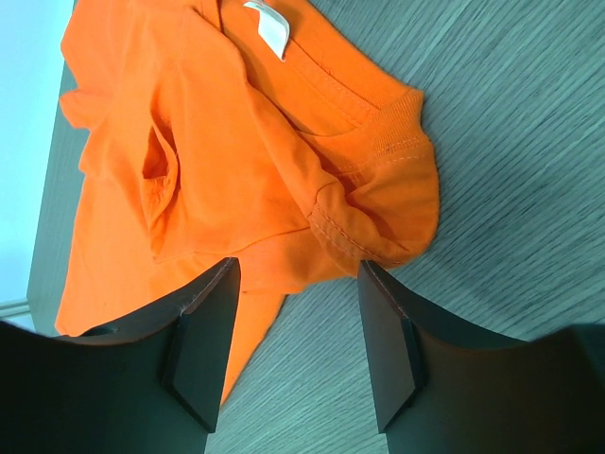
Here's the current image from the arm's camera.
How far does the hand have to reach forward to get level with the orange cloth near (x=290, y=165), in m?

I'd say 0.047m.

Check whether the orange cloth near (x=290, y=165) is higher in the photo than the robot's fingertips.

Yep.

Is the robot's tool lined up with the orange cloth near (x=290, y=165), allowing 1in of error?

yep

